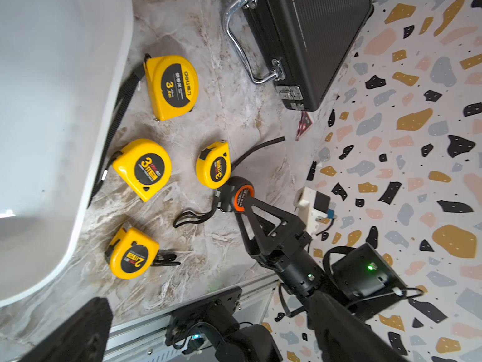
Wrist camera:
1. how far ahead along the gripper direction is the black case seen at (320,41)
11 in from the fingertips.
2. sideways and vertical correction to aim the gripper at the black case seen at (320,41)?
6 in to the right and 5 in up, then it's aligned.
